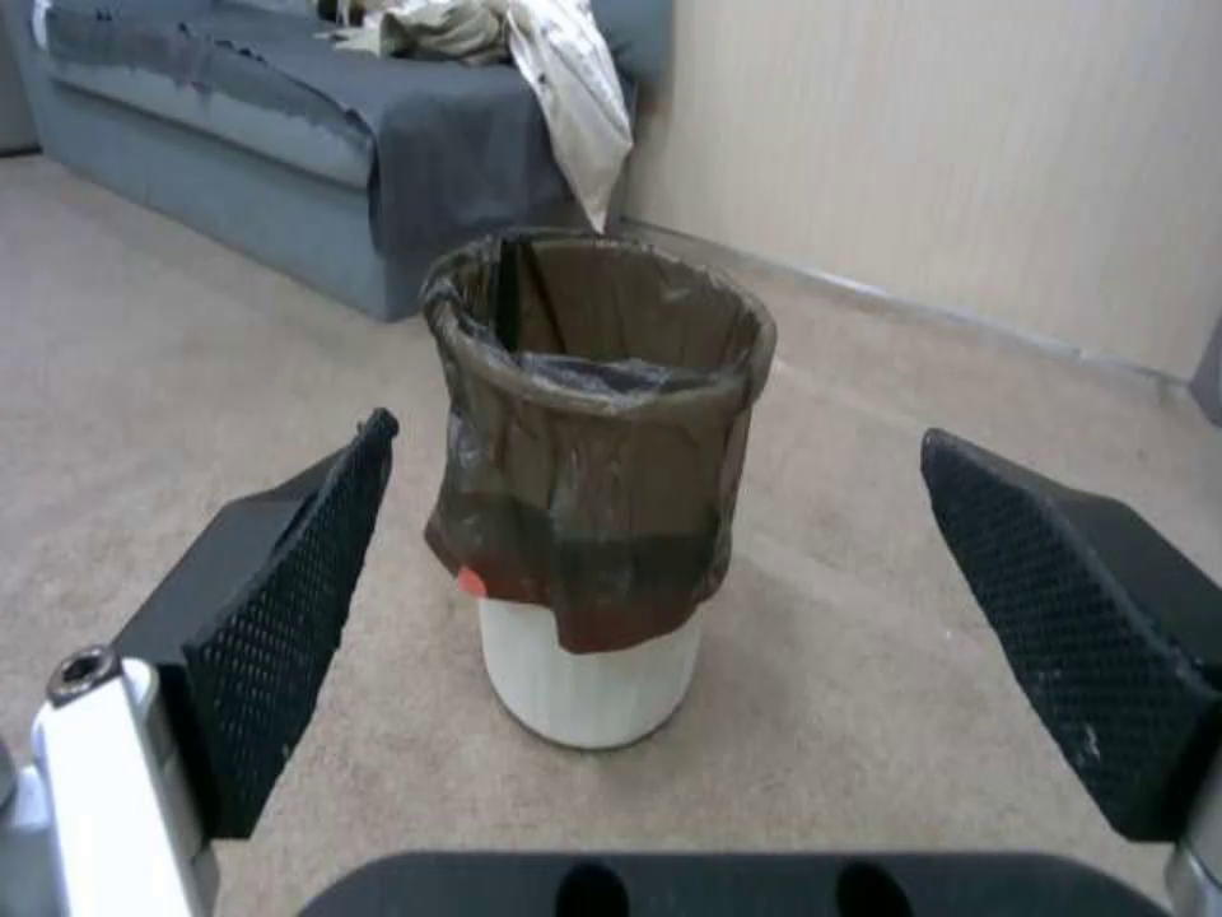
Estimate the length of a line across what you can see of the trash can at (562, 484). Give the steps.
Actual size: about 20.0 cm
Endpoints: (446, 459), (732, 522)
Apparent size = sqrt((732 - 446)^2 + (522 - 459)^2) = 293 px
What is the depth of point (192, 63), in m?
1.087
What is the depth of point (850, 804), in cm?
47.6
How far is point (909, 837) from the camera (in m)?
0.460
